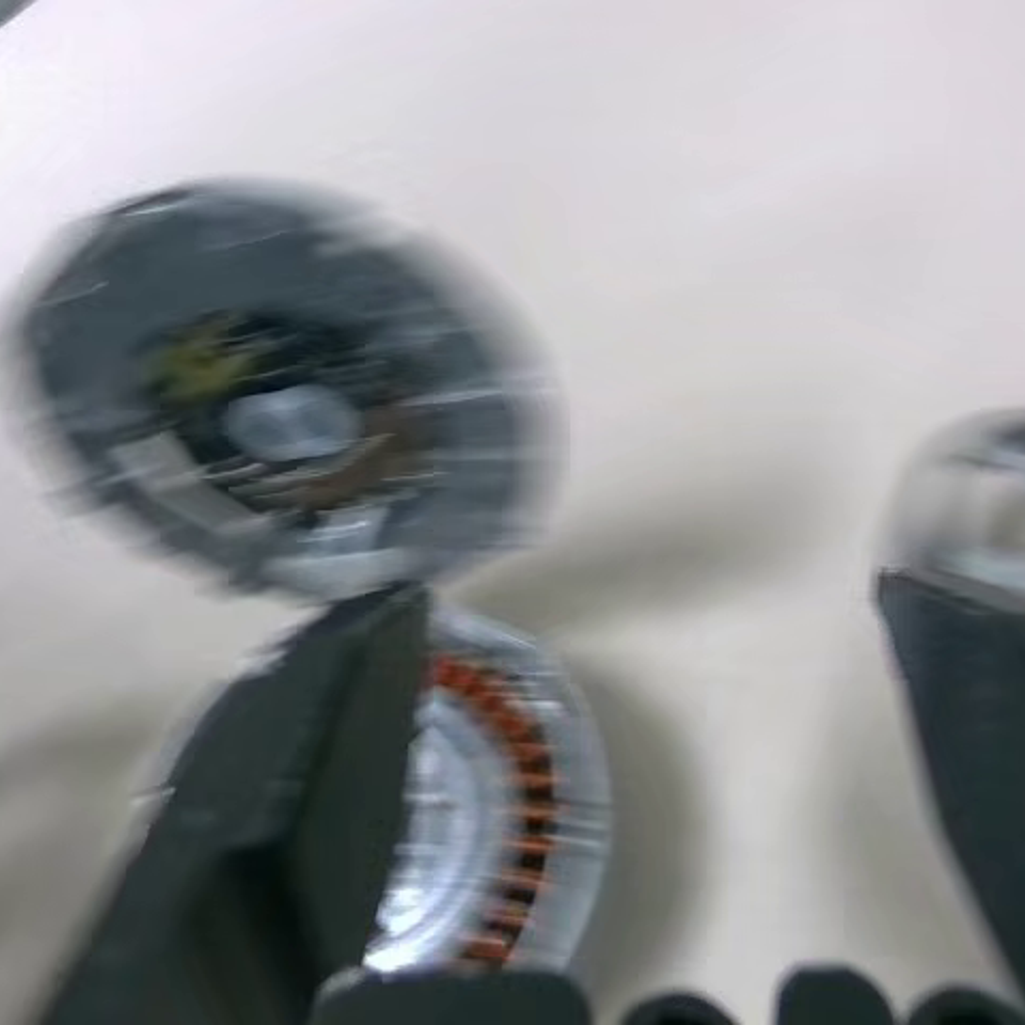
Query: Would you mind estimating how wide the lid at (259,372) is? Reply in plain English.
Result: Something like 3.4 in.
Query: Could you estimate how far the lid at (259,372) is from the camera? Reply in plain English.
Result: Looks like 5.6 in.
